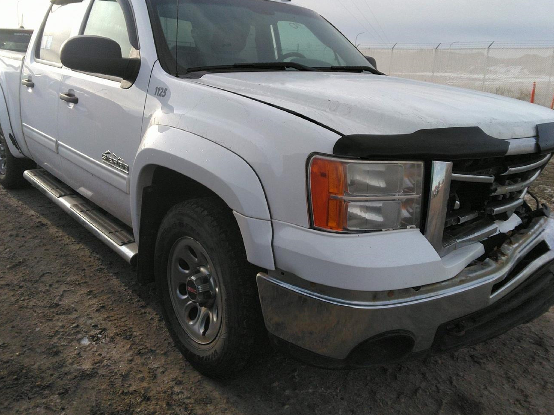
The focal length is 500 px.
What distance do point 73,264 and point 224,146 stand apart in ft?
7.03

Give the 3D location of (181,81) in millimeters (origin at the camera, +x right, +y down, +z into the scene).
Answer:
(-459, -606, 2400)

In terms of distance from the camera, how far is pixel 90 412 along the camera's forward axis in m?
2.15

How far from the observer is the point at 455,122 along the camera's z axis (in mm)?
1858

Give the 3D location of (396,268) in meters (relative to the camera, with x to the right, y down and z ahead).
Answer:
(0.39, 0.20, 1.69)

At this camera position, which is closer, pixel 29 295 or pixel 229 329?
pixel 229 329

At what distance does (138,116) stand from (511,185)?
1804 millimetres

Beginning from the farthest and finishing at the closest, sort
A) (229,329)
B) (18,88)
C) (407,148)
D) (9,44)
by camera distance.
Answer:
(9,44) > (18,88) > (229,329) > (407,148)

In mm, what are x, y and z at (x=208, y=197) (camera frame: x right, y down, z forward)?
(-308, -44, 2239)

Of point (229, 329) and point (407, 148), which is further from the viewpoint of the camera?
point (229, 329)

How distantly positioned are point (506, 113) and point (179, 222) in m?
1.48

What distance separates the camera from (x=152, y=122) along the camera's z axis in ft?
8.05

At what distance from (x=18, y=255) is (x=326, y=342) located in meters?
2.83

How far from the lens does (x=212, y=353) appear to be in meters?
2.24

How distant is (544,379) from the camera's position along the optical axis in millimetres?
2523

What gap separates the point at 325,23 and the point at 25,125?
2.69 m

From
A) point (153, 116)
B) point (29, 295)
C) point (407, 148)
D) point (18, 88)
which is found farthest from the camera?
point (18, 88)

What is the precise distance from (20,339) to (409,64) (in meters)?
24.4

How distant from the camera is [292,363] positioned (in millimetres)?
2613

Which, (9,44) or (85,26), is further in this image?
(9,44)

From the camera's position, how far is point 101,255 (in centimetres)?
380

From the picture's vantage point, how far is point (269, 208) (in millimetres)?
1848

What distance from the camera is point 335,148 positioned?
1686 mm
